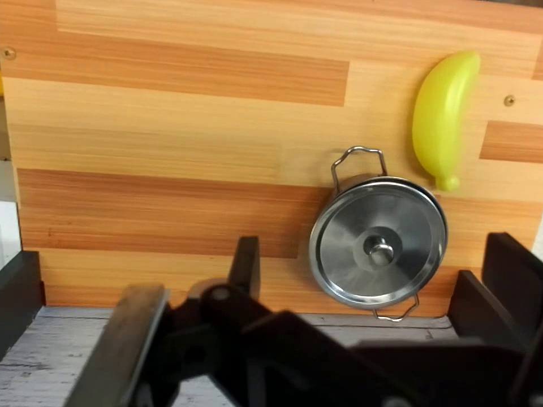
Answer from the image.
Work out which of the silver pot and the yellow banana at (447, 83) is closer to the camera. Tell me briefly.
The nearer one is the yellow banana.
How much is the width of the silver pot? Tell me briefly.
Best guess: 3.8 inches.
